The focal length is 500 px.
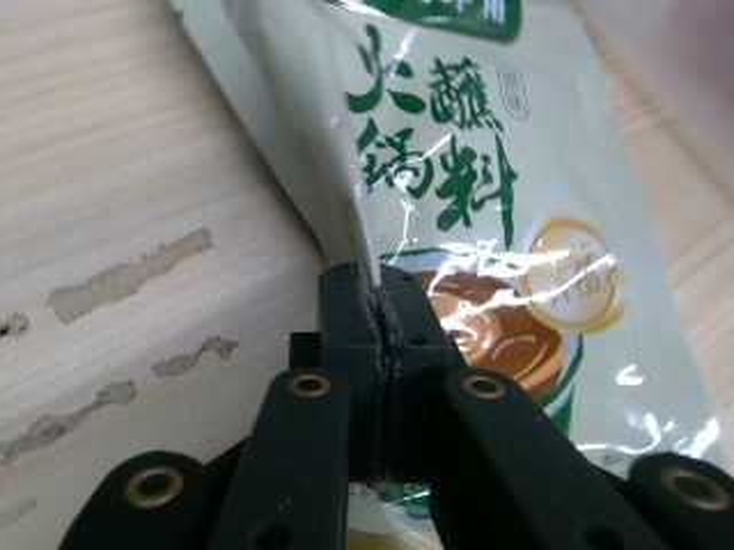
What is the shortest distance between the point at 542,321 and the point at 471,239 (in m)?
0.02

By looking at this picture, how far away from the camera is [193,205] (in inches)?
4.84

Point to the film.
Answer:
(375, 280)

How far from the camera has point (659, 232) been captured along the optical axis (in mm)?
153

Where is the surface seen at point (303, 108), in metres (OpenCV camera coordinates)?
(-0.013, -0.035, 0.104)

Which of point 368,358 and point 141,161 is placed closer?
point 368,358

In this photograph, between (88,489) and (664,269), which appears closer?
(88,489)

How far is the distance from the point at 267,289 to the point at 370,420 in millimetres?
51

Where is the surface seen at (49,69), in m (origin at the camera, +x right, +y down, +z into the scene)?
(-0.085, -0.055, 0.126)

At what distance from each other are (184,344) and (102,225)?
0.04 meters

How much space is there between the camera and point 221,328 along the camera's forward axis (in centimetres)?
11.4

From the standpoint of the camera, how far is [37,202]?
0.373 feet

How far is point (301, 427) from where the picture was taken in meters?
0.06

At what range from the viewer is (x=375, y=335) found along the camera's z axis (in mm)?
82

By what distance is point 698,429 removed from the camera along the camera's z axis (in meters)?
0.13

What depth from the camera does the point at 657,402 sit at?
13.0cm

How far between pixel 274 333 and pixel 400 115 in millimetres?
59

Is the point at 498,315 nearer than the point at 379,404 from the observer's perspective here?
No
